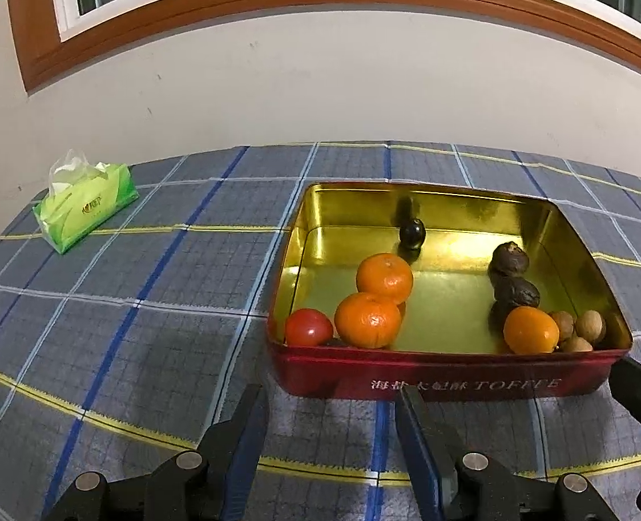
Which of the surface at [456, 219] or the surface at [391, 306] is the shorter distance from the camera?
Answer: surface at [391, 306]
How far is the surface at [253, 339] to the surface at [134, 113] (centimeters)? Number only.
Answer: 62.3
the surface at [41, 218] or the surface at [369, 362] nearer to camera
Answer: surface at [369, 362]
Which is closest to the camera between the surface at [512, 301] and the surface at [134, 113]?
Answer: surface at [512, 301]
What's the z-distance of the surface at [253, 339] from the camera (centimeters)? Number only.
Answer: 24.2
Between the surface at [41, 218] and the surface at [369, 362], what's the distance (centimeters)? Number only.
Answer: 41.3
